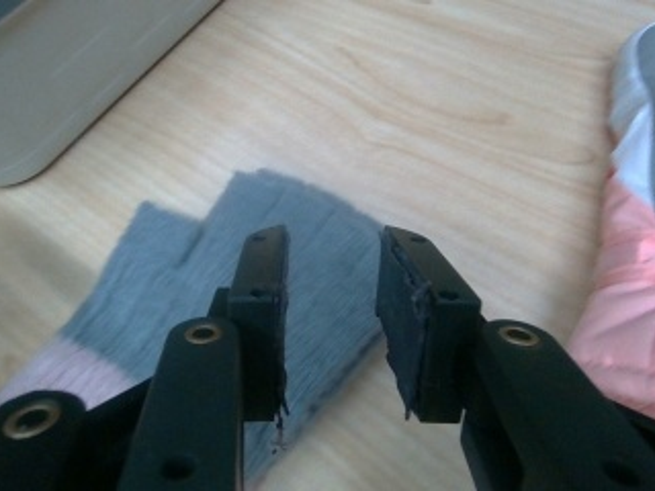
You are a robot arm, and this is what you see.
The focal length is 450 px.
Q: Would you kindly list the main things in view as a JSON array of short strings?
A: ["black gripper jaws", "blue-grey and pale pink knit item", "pink and pale blue fabric item", "beige tray-like object", "light wood-grain surface"]
Q: Would you say point 653,277 lies more than 300 mm from where the camera is? (yes/no)
A: No
Q: I'd like the distance from the camera to the knit glove located at 185,277. (in millimetres) Digits only.
A: 181
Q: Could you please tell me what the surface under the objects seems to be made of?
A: Light wood or wood-look laminate
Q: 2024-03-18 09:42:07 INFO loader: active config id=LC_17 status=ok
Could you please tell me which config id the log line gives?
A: The config id in the log line is LC_17.
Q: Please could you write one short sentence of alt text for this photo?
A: A black two-jawed gripper hovers over a soft blue-grey and pink knit item on a table.
